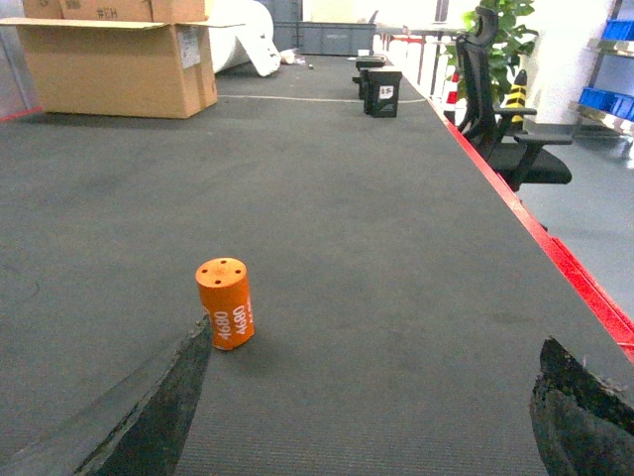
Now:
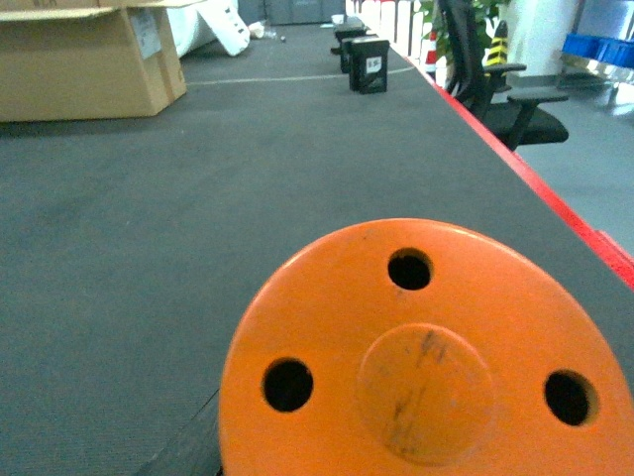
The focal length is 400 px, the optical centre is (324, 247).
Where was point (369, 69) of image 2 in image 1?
[381, 96]
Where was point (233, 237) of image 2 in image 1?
[241, 214]
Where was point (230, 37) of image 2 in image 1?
[262, 59]
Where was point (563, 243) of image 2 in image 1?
[520, 243]
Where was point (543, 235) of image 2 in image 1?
[505, 236]
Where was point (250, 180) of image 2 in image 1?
[262, 175]
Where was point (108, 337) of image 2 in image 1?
[131, 272]
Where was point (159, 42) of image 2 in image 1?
[199, 56]
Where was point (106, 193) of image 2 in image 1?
[138, 173]
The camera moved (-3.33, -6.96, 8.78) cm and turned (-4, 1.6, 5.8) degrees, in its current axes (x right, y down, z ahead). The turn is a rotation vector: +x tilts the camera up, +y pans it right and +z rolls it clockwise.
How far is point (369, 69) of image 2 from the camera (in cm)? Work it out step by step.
In image 1: (381, 96)
Lens distortion: small
Without the rotation = (381, 96) rotated by (4, -1.6, -5.8) degrees = (354, 59)
Shift in x = 354 − 369 = -15 px
Pixels from centre = 354 − 324 = 30 px
Depth = (focal length × move right − pixels from centre × move ahead) / shift = (400 × (-3.33) − 30 × 8.78) / (-15) = (-1332 − 263.4) / (-15) = -1595.4 / (-15) = 106.4 cm
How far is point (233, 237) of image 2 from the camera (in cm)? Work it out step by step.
In image 1: (241, 214)
Lens distortion: small
Without the rotation = (241, 214) rotated by (4, -1.6, -5.8) degrees = (224, 195)
Shift in y = 195 − 237 = -42 px
Pixels from centre = 195 − 247 = -52 px
Depth = (focal length × move down − pixels from centre × move ahead) / shift = (400 × (-6.96) − (-52) × 8.78) / (-42) = (-2784 − (-456.56)) / (-42) = -2327.44 / (-42) = 55.4 cm
